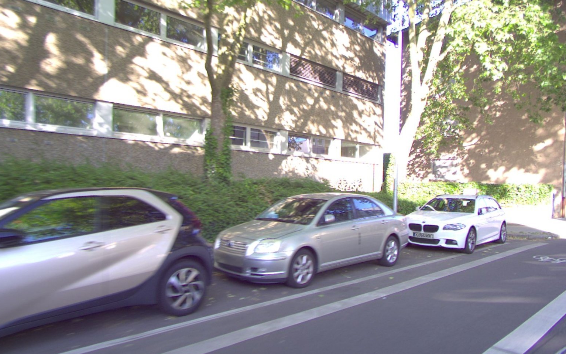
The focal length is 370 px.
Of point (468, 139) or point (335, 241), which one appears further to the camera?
point (468, 139)

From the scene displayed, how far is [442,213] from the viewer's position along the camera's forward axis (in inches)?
399

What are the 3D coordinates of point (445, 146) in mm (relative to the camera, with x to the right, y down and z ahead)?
(11294, -2005, 26541)

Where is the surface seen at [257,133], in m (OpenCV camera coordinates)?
(-1.29, -2.03, 17.81)

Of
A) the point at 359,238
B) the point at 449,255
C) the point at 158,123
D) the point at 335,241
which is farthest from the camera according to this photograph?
the point at 158,123

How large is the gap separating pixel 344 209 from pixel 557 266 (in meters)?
4.87

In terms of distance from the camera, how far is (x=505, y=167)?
78.2 feet

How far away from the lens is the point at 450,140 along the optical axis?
2626cm

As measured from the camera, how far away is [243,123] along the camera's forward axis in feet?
54.4

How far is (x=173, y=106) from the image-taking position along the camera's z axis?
14.1 metres

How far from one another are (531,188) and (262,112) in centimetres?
1334

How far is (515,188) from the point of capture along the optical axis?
18.8 metres

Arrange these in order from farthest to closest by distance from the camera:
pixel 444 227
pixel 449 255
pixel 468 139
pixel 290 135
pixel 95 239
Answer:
pixel 468 139
pixel 290 135
pixel 449 255
pixel 444 227
pixel 95 239

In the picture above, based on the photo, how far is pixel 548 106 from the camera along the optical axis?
60.9 feet

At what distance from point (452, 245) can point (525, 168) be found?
17329mm

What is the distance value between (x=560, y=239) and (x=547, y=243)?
5.52ft

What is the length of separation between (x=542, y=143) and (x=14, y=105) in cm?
2684

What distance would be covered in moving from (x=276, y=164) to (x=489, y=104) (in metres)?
15.6

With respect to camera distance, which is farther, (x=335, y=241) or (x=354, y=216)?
(x=354, y=216)

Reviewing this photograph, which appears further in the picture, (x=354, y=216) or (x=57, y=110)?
(x=57, y=110)

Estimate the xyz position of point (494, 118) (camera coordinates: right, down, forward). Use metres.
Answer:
(13.41, -3.57, 24.34)

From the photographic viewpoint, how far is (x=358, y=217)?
6959mm

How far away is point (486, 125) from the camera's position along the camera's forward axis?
24.7 m
